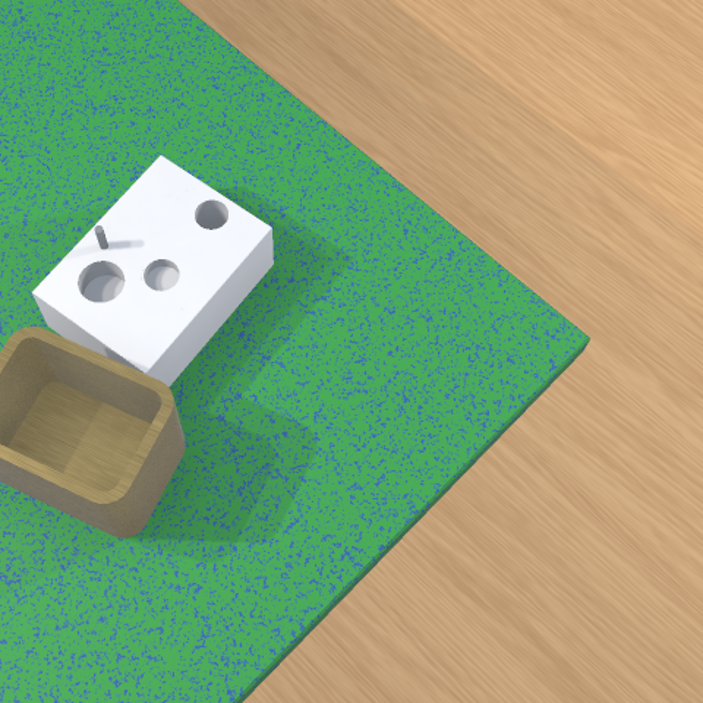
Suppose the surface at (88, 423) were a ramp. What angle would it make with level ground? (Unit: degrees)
0
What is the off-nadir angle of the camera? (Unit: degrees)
24
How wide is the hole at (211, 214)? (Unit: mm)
26
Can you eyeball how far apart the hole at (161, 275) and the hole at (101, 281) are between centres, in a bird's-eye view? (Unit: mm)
45
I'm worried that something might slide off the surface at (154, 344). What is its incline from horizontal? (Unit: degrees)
0
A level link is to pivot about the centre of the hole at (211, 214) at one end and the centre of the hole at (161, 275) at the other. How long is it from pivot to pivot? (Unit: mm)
63
